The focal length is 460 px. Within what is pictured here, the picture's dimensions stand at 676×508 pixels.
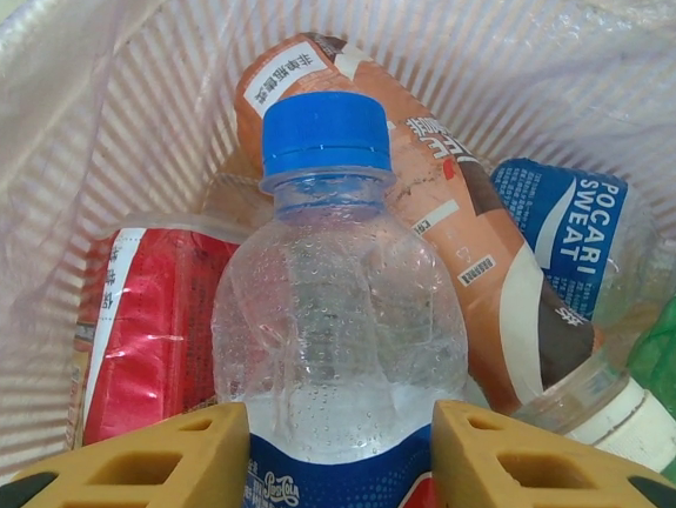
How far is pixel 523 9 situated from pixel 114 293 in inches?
5.64

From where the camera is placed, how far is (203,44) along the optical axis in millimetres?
148

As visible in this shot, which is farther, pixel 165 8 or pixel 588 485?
pixel 165 8

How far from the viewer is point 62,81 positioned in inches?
4.44

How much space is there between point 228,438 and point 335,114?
0.064 m

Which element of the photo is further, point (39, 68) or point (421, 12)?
point (421, 12)

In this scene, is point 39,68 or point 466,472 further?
point 39,68

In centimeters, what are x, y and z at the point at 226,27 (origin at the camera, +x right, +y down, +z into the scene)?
(-3.6, -7.3, 14.9)

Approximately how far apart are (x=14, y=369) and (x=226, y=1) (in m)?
0.128

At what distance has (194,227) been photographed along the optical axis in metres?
0.124

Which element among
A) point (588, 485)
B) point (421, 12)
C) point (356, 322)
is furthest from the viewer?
point (421, 12)

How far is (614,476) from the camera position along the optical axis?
6.3 centimetres

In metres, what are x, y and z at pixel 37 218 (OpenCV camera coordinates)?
(-0.080, -0.009, 0.122)

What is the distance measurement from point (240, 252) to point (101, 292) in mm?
45

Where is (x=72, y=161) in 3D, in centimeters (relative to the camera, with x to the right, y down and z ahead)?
(-7.3, -2.5, 12.6)

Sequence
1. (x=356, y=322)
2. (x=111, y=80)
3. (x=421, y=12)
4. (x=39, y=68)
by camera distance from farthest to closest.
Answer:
(x=421, y=12) > (x=111, y=80) > (x=39, y=68) > (x=356, y=322)

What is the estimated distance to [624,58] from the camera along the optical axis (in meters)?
0.141

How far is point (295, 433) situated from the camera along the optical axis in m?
0.079

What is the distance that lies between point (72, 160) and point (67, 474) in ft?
0.297

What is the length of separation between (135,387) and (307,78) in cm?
10.6

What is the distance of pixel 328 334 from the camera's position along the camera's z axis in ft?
0.268

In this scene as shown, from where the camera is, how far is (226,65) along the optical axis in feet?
0.532

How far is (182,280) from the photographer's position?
11.6cm
